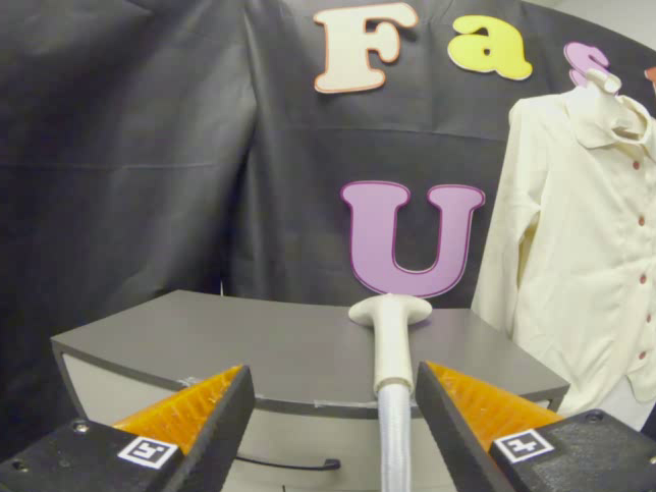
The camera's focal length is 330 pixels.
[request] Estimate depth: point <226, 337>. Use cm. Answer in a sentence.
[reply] I'd estimate 36.2 centimeters.
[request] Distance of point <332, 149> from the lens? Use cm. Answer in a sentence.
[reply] I'd estimate 71.3 centimeters.
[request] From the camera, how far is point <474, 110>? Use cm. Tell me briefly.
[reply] Maybe 66.0 centimeters.
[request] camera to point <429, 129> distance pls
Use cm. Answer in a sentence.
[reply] I'd estimate 67.4 centimeters.
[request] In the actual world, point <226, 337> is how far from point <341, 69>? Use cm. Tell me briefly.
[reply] Estimated: 70.0 centimeters.
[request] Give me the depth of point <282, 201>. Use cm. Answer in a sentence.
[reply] Its depth is about 73.4 centimeters.
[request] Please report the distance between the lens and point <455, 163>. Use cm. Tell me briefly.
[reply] Depth: 67.0 centimeters.
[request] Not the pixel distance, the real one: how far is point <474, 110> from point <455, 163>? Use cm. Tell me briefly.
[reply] Approximately 16.4 centimeters.
